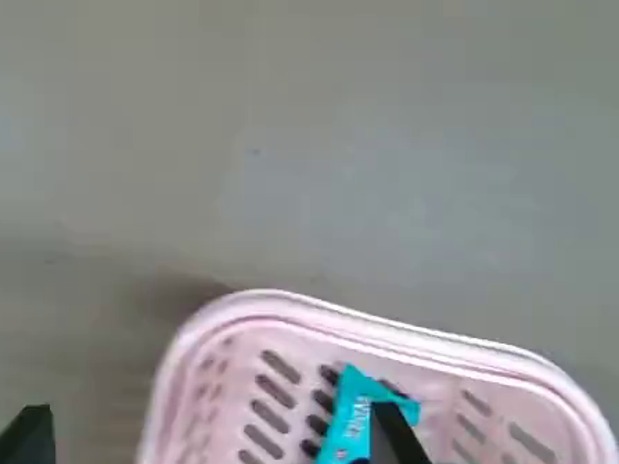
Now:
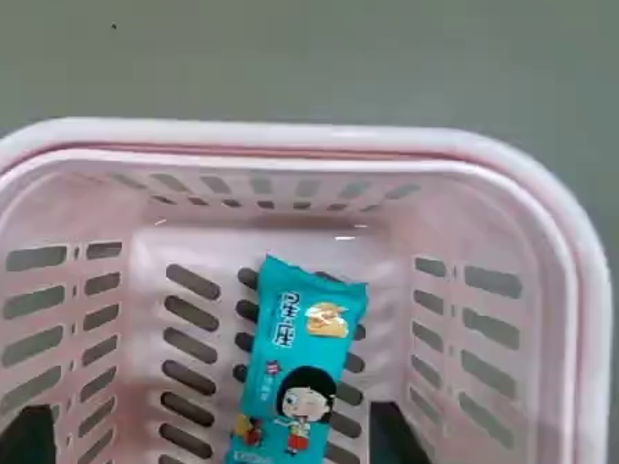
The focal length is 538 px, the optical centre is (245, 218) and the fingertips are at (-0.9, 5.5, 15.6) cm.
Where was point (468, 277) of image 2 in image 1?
[513, 431]
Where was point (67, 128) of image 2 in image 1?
[271, 307]
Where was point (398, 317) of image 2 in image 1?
[439, 428]
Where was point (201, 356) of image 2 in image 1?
[277, 426]
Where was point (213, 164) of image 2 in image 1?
[355, 347]
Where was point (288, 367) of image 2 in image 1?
[352, 456]
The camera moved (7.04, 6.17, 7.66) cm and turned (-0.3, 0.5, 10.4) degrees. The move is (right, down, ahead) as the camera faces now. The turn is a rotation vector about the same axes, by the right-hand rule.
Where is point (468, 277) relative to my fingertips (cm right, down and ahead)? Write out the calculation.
Same point in image 1: (513, 431)
Lens distortion: small
With the camera's turn undone = (513, 431) rotated by (0.3, -0.5, -10.4) degrees = (540, 376)
Disparity in y = 376 - 277 = 99 px
Pixels from centre = 376 - 218 = 158 px
Depth = (focal length * move down - pixels from centre * move ahead) / disparity = (538 * 6.17 - 158 * 7.66) / 99 = (3319.46 - 1210.28) / 99 = 2109.18 / 99 = 21.3 cm
Right of the camera = (x - centre x) * depth / focal length = (468 - 245) * 21.3 / 538 = 8.8 cm
Down from the camera = (y - centre y) * depth / focal length = (277 - 218) * 21.3 / 538 = 2.3 cm
Offset = (right, down, depth) - fingertips = (8.8, 2.3, 21.3) - (-0.9, 5.5, 15.6) = (9.7, -3.2, 5.7) cm
If I closed now, would that point be between the fingertips? no
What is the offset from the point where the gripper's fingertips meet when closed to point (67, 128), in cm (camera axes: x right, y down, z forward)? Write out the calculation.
Same point in image 1: (271, 307)
Lens distortion: small
With the camera's turn undone = (271, 307) rotated by (0.3, -0.5, -10.4) degrees = (282, 298)
Disparity in x = 282 - 67 = 215 px
Pixels from centre = 282 - 245 = 37 px
Depth = (focal length * move right - pixels from centre * move ahead) / disparity = (538 * 7.04 - 37 * 7.66) / 215 = (3787.52 - 283.42) / 215 = 3504.1 / 215 = 16.3 cm
Right of the camera = (x - centre x) * depth / focal length = (67 - 245) * 16.3 / 538 = -5.4 cm
Down from the camera = (y - centre y) * depth / focal length = (128 - 218) * 16.3 / 538 = -2.7 cm
Offset = (right, down, depth) - fingertips = (-5.4, -2.7, 16.3) - (-0.9, 5.5, 15.6) = (-4.5, -8.2, 0.7) cm
If I closed now, would that point be between the fingertips? no
